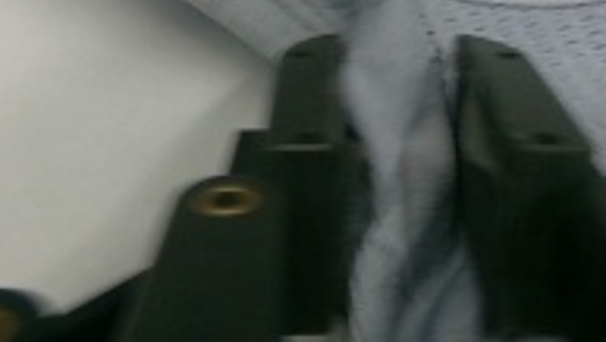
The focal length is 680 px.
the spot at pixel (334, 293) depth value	8.6 centimeters.
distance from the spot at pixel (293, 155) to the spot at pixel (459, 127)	2.7 centimeters.
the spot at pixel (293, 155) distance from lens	8.0 centimeters.
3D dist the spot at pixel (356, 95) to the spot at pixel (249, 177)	2.8 centimeters.
